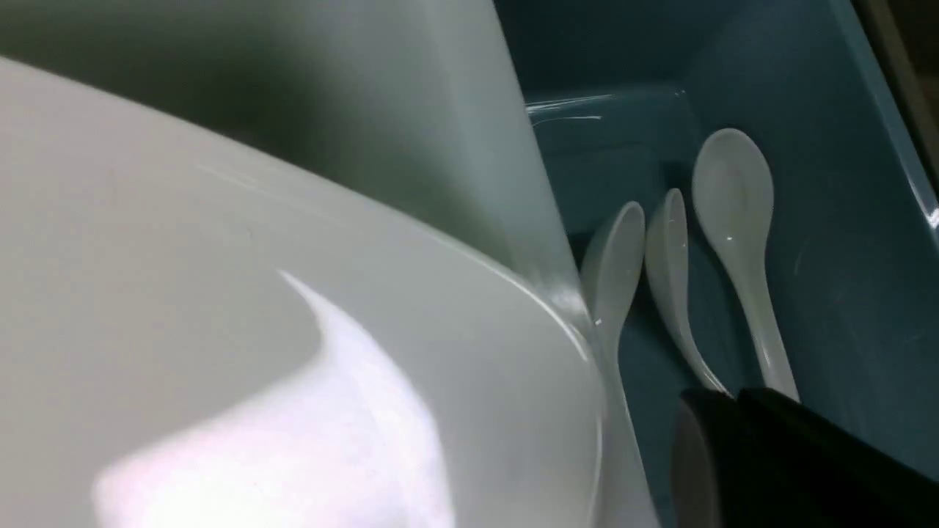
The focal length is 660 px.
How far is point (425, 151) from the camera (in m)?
0.15
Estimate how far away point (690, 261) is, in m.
0.34
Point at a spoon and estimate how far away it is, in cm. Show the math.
Position in the image: (666, 239)
Opposite edges: (658, 208), (698, 378)
Apparent span = sqrt((698 - 658)^2 + (378 - 208)^2) = 175 px
Physical span ≈ 8.4 cm
Depth = focal length * physical span / apparent span = 660 * 8.4 / 175 = 31.7 cm
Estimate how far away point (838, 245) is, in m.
0.31
